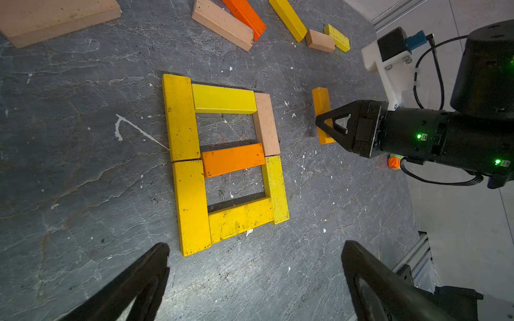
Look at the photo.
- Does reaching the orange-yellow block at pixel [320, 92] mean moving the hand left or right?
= right
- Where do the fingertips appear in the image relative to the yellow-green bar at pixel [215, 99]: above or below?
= Below.
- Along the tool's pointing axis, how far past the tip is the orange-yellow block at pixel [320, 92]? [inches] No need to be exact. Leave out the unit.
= 10
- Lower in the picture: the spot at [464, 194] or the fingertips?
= The fingertips.
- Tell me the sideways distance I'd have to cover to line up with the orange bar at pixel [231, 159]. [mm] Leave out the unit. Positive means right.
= -31
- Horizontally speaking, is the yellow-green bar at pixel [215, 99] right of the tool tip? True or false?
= False.
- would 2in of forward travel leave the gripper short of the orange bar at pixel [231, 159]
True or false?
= True.
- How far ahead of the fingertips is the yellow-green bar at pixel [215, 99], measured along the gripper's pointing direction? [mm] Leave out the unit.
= 166
